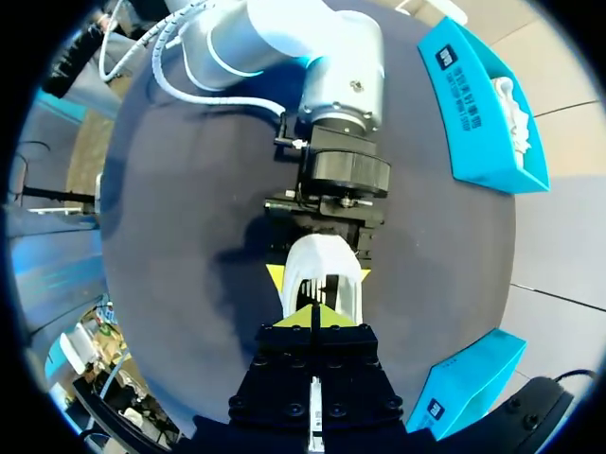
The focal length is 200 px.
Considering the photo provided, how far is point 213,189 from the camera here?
231 millimetres

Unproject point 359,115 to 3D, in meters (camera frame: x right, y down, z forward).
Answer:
(0.043, -0.118, 0.174)

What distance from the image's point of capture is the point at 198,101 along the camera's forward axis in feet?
0.59

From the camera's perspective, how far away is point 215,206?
23.3 centimetres

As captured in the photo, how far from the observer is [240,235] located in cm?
24.1

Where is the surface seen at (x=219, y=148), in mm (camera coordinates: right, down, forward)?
(-131, -114, 228)

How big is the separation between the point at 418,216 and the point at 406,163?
8.6 cm

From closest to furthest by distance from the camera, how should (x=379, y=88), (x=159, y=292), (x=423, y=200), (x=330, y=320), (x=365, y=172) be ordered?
(x=330, y=320) < (x=365, y=172) < (x=379, y=88) < (x=159, y=292) < (x=423, y=200)

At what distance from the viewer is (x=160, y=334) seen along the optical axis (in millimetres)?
220

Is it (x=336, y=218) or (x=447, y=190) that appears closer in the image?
(x=336, y=218)

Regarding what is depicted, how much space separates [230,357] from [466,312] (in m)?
0.48

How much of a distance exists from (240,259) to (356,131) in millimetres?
204

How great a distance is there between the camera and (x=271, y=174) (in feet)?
0.80

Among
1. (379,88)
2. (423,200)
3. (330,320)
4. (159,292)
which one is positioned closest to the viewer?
(330,320)

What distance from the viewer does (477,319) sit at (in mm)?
342

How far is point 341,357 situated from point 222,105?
31.8 cm

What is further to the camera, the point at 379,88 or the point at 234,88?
the point at 234,88

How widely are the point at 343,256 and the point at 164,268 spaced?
0.817 ft

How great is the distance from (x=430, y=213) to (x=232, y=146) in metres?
0.32

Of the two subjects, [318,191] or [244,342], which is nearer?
[318,191]

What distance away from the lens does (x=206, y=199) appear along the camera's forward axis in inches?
9.05

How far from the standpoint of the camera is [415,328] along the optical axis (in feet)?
0.98

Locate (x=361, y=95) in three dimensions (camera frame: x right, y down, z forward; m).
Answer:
(0.044, -0.136, 0.160)
